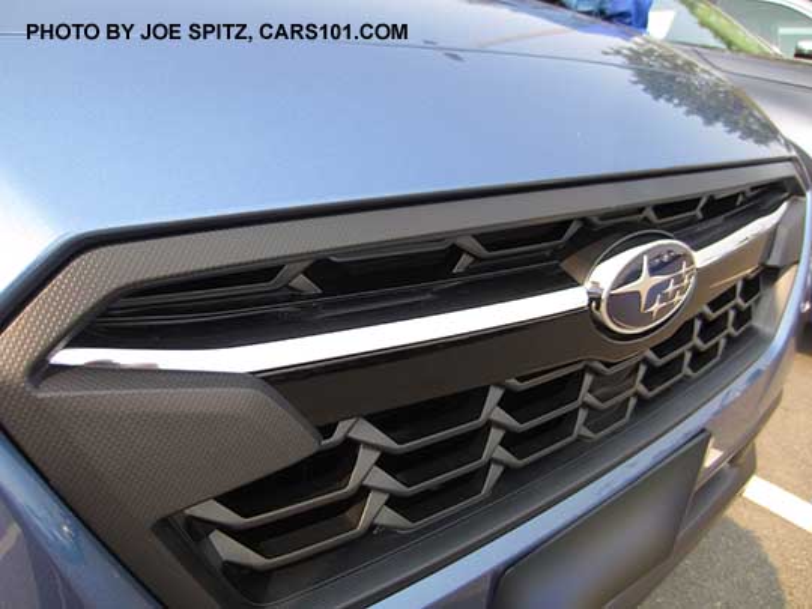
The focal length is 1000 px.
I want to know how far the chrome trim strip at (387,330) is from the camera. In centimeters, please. 74.1
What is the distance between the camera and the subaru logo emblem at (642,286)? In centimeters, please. 86.9
